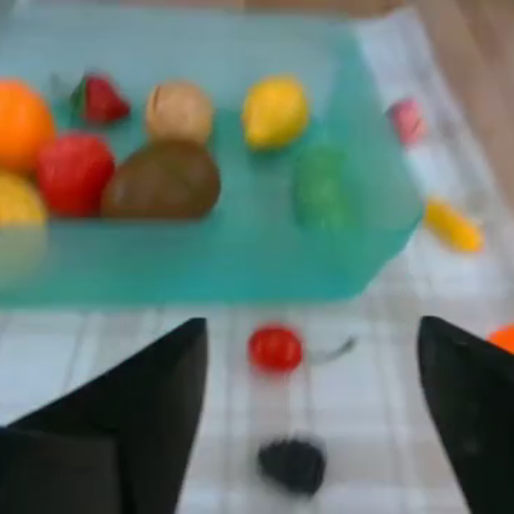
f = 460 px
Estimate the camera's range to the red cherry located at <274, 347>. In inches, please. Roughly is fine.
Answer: 8 in
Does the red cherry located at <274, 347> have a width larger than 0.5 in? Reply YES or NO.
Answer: YES
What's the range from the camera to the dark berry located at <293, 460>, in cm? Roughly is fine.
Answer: 18 cm
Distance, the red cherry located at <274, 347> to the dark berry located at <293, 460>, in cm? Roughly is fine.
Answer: 5 cm
